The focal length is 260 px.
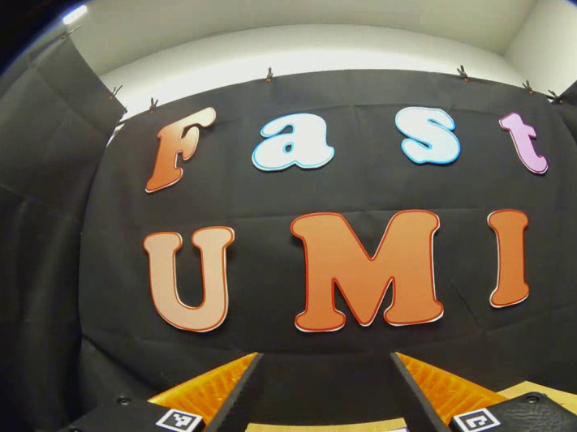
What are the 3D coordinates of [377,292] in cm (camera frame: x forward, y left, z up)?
(55.6, -20.7, -20.4)

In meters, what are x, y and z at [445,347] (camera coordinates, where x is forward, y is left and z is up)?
(0.476, -0.382, -0.365)

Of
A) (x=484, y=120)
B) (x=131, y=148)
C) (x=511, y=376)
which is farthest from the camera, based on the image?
(x=131, y=148)

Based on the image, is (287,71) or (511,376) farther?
(287,71)

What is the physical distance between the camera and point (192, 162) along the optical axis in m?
0.824

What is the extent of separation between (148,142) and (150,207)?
1.205 feet

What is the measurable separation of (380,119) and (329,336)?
29.09 inches

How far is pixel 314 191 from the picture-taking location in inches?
26.91

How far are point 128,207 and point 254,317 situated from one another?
0.650 meters

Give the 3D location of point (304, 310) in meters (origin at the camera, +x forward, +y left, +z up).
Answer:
(0.589, -0.035, -0.260)

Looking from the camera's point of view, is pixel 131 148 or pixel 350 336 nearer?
pixel 350 336

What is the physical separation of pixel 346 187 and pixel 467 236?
357 millimetres

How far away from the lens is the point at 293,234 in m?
0.647

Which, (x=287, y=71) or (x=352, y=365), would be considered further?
(x=287, y=71)

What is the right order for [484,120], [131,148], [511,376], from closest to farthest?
1. [511,376]
2. [484,120]
3. [131,148]

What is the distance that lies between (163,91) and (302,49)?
0.753 meters

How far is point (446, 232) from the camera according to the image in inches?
22.71

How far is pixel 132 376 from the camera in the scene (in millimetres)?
643

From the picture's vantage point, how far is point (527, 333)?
417mm

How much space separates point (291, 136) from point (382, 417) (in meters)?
0.994

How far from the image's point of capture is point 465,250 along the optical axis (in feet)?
1.802

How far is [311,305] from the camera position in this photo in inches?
23.11

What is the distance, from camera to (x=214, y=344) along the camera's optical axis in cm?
62.1
